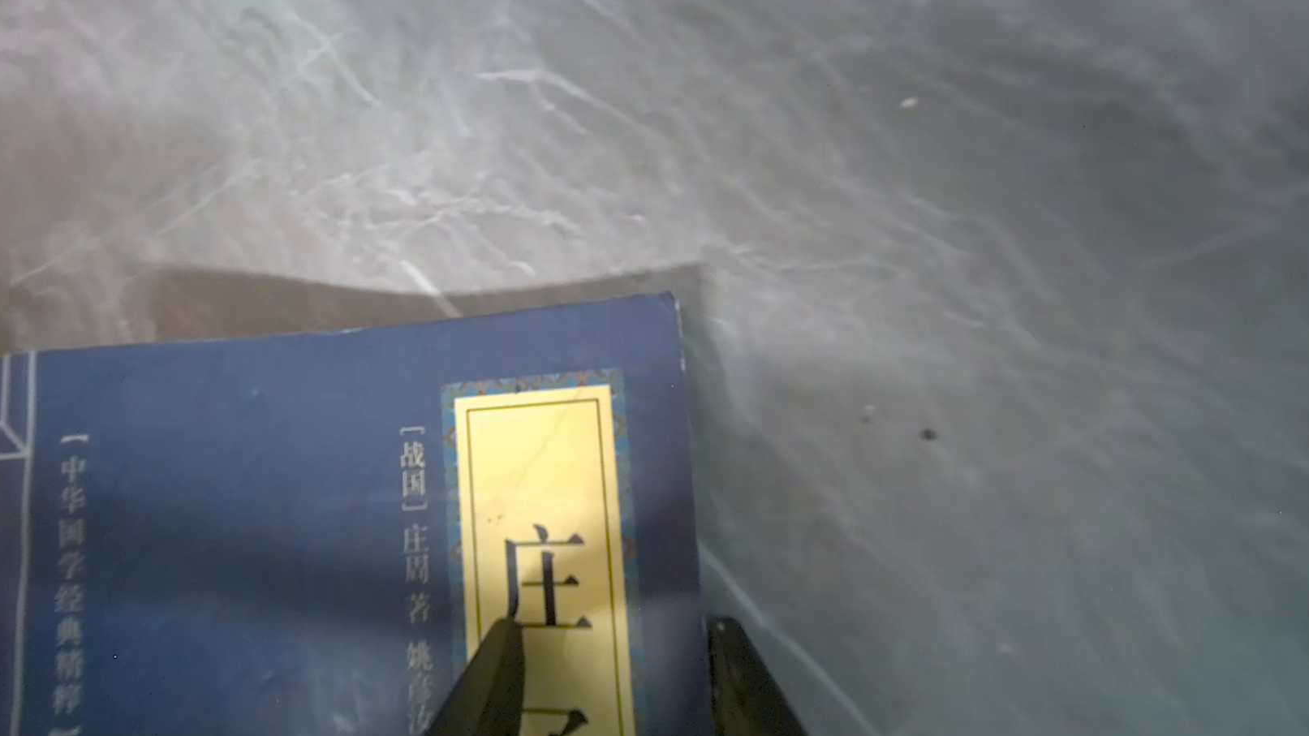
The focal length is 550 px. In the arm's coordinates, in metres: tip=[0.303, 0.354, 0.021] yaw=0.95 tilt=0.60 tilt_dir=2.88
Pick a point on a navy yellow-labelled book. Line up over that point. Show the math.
Navy yellow-labelled book: pixel (272, 518)
Going straight down, the gripper lands at: (625, 640)
Offset right in the image ≈ -0.073 m
Offset up in the image ≈ 0.018 m
Image right, in the arm's axes = (cos(yaw), sin(yaw)) = (cos(0.95), sin(0.95)) = (0.582, 0.813)
Image up, in the arm's axes = (-sin(yaw), cos(yaw)) = (-0.813, 0.582)
Move = offset right · image right + offset up · image up = -0.073 · (0.582, 0.813) + 0.018 · (-0.813, 0.582) = (-0.057, -0.049) m
Target = tip + move = (0.303, 0.354) + (-0.057, -0.049) = (0.246, 0.305) m
Distance to move = √((-0.057)² + (-0.049)²) = 0.075 m
Lined up before moving (within 0.02 m)? 0.075 ≥ 0.02, so no
